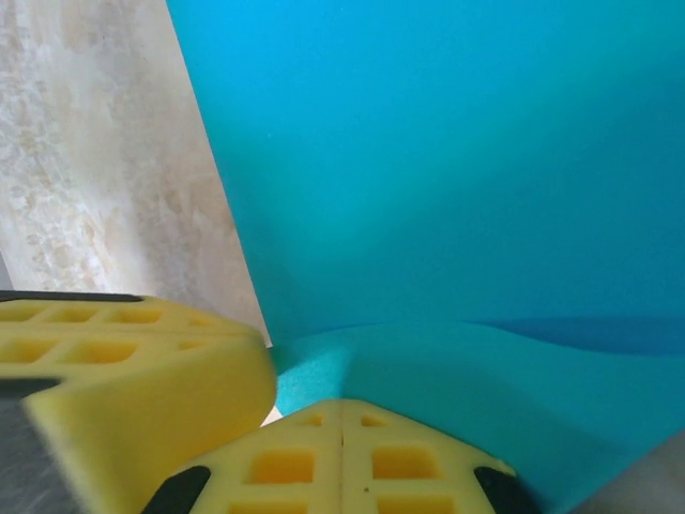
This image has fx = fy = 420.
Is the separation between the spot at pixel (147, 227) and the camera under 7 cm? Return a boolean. False
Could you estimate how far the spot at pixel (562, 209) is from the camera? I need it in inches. From the lens, the spot at pixel (562, 209) is about 1.9 in away.
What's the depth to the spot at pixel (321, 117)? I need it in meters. The camera sees the spot at pixel (321, 117) at a depth of 0.071 m.
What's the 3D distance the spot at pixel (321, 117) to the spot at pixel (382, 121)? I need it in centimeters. From the spot at pixel (321, 117) to the spot at pixel (382, 121) it is 1.3 cm.
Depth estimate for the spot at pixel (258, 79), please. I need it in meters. Along the camera's viewing axis, the spot at pixel (258, 79) is 0.081 m out.
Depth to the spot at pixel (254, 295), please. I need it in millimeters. The spot at pixel (254, 295) is at a depth of 105 mm.
